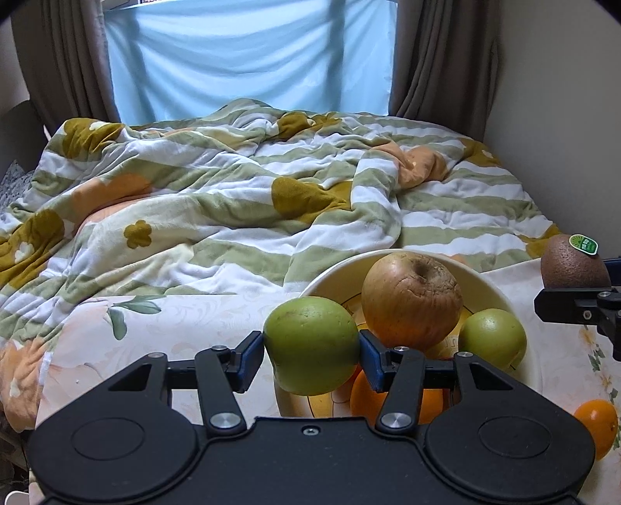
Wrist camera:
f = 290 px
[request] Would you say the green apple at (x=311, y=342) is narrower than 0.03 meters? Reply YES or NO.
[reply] NO
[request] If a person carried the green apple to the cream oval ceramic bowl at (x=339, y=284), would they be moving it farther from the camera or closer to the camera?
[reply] farther
